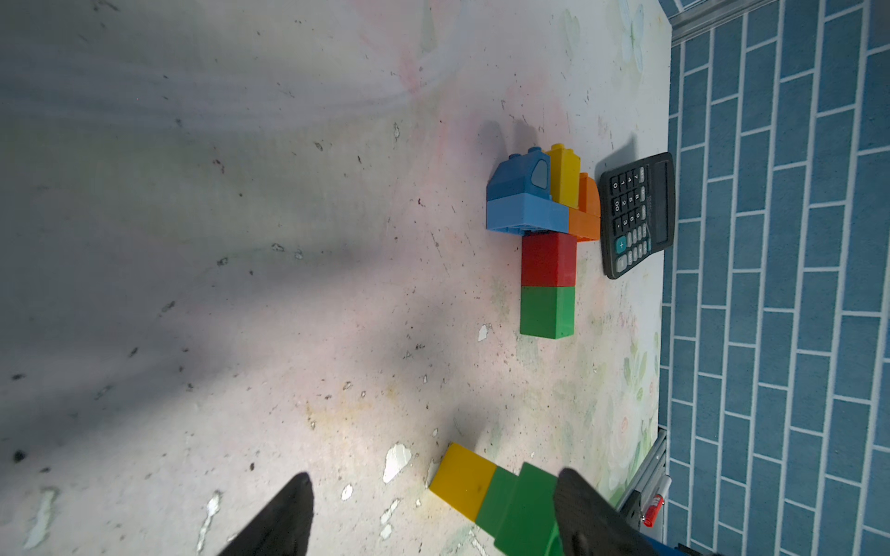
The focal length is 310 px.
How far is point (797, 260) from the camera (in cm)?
49.8
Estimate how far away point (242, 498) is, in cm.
12.9
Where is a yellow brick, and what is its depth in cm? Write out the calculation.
Location: (462, 481)
Opposite edges: (438, 469), (486, 494)
Apparent size = √((486 − 438)² + (494 − 469)²) = 54 px
Physical size ≈ 3.5 cm
Distance = focal length × physical size / apparent size = 310 × 3.5 / 54 = 20.1 cm
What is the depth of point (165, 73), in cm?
10.6
